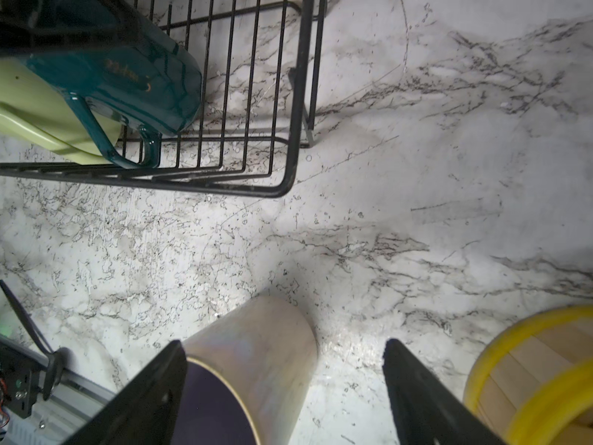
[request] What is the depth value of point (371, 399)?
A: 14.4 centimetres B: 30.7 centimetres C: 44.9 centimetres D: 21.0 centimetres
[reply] D
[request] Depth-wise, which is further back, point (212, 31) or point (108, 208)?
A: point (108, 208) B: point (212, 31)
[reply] A
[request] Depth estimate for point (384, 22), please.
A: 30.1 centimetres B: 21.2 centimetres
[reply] B
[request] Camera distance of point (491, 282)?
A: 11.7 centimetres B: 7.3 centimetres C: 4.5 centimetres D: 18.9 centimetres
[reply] D
